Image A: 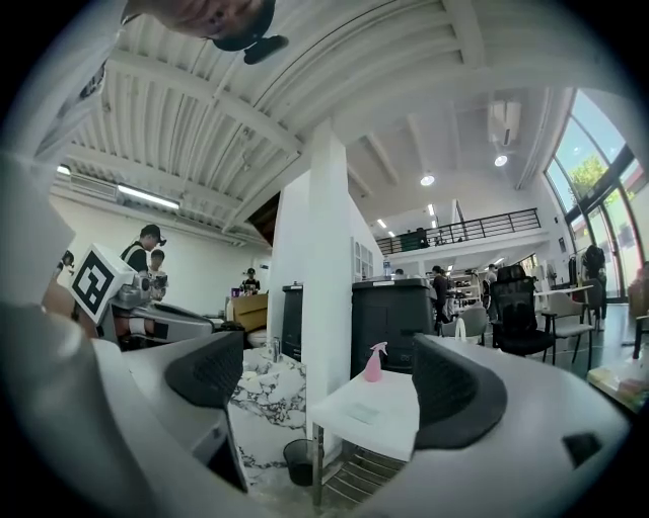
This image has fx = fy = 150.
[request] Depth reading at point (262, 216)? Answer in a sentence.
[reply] Measured from the camera, point (262, 216) is 2.86 m away.
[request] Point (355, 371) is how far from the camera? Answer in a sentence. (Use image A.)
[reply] In camera coordinates, point (355, 371) has a depth of 0.91 m.
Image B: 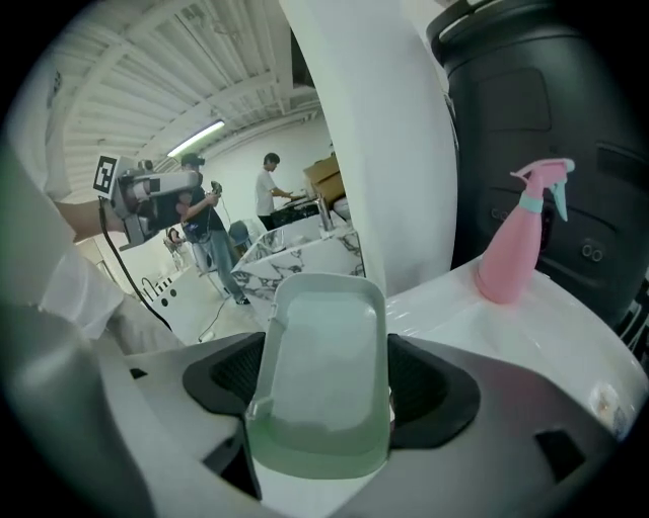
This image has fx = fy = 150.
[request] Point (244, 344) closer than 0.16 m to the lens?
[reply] yep
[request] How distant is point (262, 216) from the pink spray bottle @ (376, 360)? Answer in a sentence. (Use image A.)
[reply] From the pink spray bottle @ (376, 360) to point (262, 216) it is 3.00 m.
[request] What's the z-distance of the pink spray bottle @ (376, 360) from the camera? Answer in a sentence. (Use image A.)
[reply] Seen from the camera, the pink spray bottle @ (376, 360) lies at a depth of 0.68 m.
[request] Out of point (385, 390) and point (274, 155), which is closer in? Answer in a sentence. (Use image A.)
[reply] In the comparison between point (385, 390) and point (274, 155), the closer to the camera is point (385, 390).
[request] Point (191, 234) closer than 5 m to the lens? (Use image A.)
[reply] yep
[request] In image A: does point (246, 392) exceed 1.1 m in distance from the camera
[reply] nope
